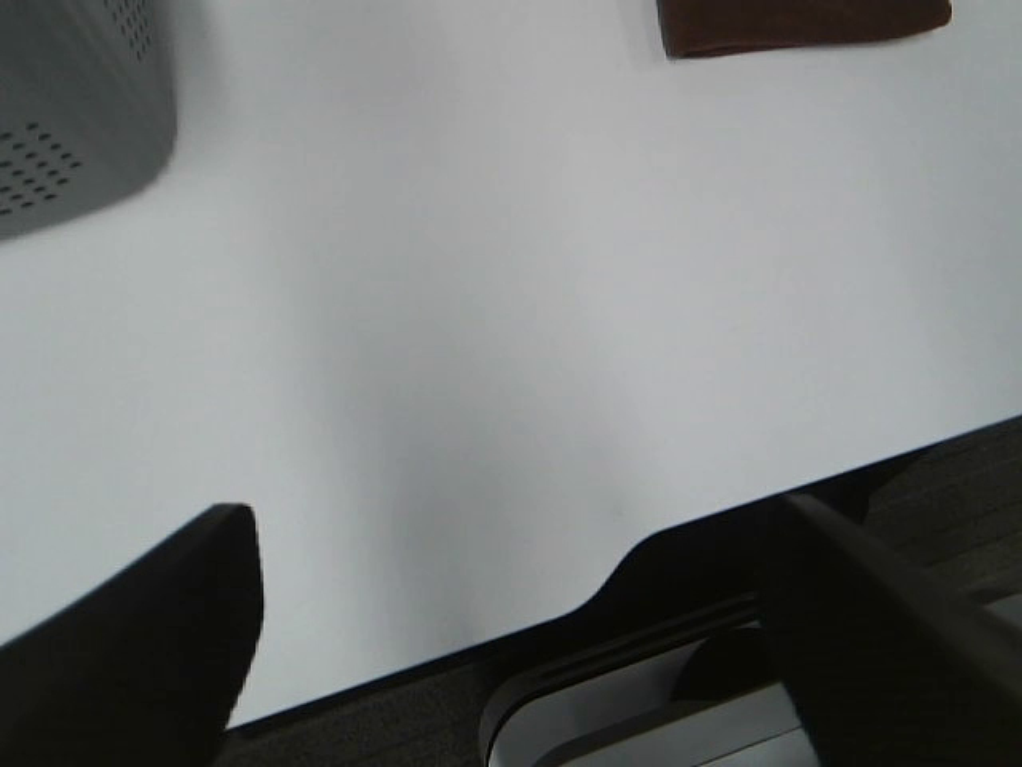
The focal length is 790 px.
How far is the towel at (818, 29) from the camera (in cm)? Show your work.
True size ≈ 17.1 cm
Edge pixels: (661, 29), (934, 29)
Apparent size = 934 - 661 = 273 px
Distance from the camera = focal length × true size / apparent size = 790 × 17.1 / 273 = 49.5 cm
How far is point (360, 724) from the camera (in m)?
1.209
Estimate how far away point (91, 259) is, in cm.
41.2
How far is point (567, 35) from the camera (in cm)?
46.4
